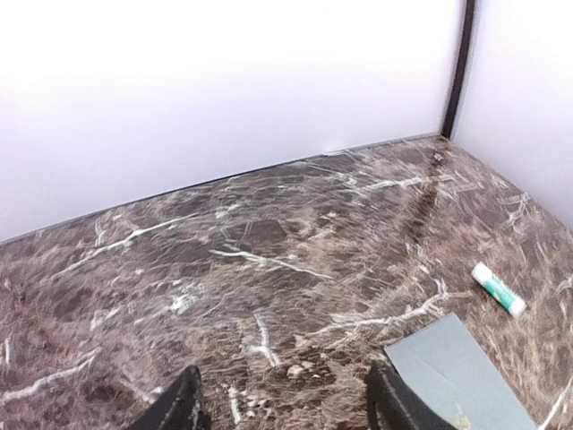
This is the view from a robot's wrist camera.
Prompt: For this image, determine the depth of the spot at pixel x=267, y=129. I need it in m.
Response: About 0.569 metres from the camera.

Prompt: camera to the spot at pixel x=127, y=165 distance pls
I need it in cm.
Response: Depth: 49.5 centimetres.

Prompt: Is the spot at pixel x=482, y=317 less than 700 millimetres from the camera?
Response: yep

